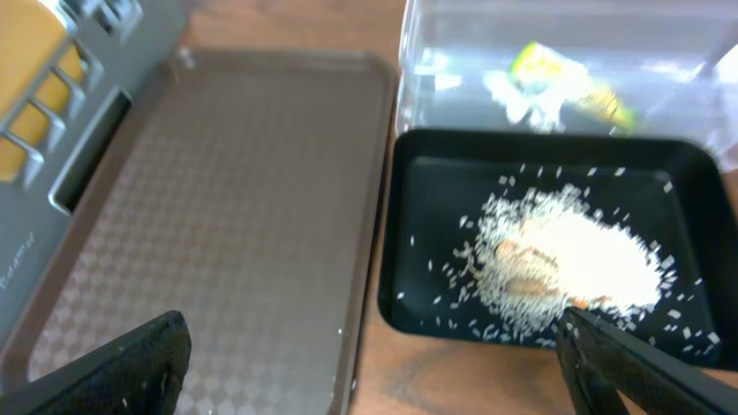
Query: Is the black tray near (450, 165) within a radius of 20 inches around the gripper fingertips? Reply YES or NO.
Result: YES
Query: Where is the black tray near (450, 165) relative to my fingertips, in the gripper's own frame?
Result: right 3.2 inches, down 1.8 inches, forward 11.2 inches
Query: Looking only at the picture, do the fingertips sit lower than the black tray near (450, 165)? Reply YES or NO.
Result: YES
